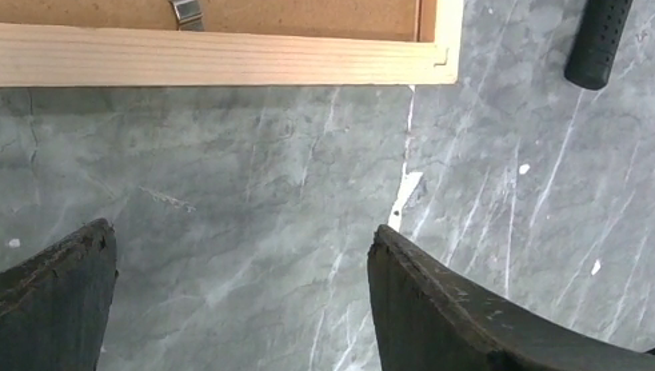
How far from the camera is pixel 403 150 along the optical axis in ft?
0.788

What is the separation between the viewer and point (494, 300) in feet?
0.324

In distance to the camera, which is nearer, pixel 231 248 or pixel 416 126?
pixel 231 248

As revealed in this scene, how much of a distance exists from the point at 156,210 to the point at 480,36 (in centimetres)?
16.2

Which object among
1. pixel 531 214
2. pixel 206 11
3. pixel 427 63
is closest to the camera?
pixel 206 11

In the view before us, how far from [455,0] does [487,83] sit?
0.205 ft

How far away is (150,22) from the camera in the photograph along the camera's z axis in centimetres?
15.3

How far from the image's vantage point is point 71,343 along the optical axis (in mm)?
110

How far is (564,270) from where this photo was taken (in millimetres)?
340

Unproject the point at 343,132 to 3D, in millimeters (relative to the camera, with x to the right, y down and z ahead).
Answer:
(6, -20, 219)

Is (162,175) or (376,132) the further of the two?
(376,132)

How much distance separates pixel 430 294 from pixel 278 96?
4.51 inches

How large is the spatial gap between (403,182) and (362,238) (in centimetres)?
3.0

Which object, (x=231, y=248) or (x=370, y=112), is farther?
(x=370, y=112)

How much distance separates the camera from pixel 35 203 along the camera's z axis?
0.153 m

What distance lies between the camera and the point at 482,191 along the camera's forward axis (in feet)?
0.913

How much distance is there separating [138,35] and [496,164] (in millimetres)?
191

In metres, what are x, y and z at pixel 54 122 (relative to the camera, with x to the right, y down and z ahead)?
(-0.076, -0.018, 0.152)

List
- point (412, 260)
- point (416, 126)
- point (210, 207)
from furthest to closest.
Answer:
point (416, 126) > point (210, 207) > point (412, 260)

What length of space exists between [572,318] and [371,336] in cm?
16.4

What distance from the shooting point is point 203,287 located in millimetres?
193

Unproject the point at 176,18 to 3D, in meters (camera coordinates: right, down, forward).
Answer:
(-0.043, -0.047, 0.157)

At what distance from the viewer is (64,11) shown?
13.9 centimetres
